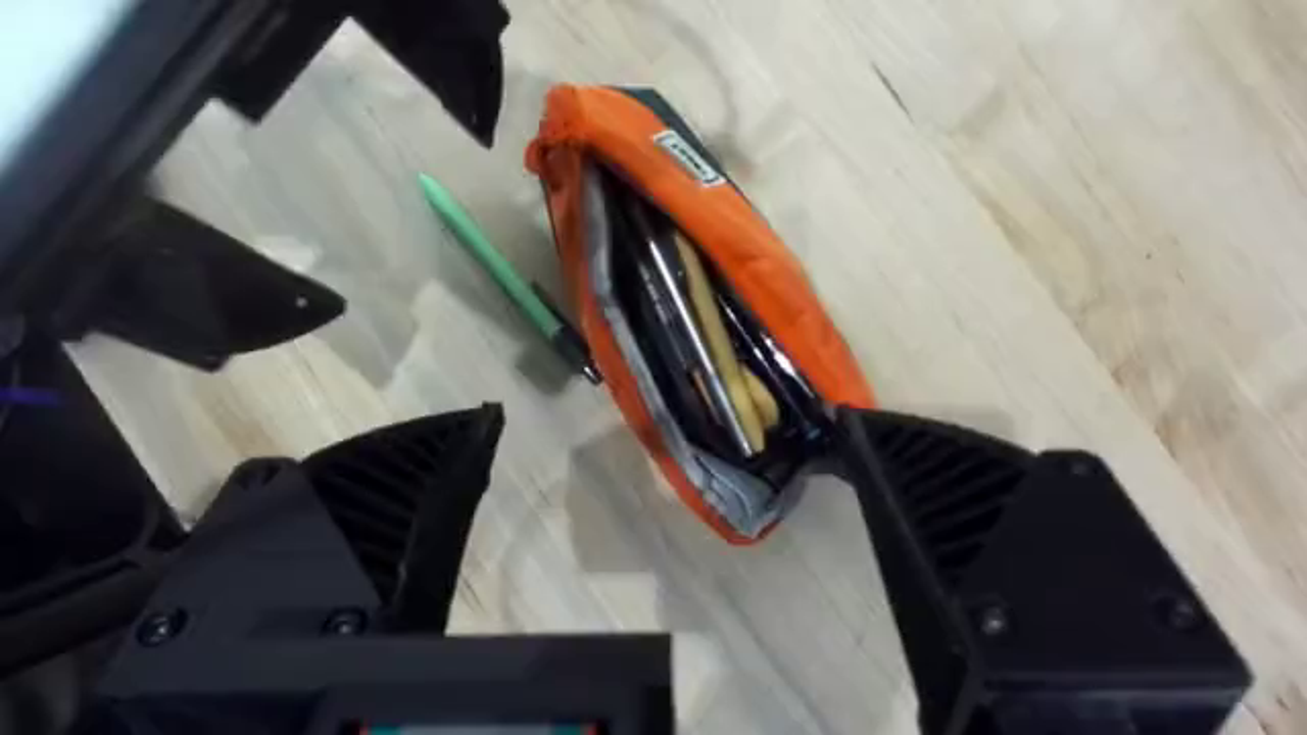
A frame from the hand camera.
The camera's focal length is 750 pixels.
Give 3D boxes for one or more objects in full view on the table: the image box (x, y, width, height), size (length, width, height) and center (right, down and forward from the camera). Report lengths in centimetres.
- orange pencil case: [527, 86, 347, 457]; [21.2, 9.4, 8.9]; [1.5, -3.0, 35.0] cm

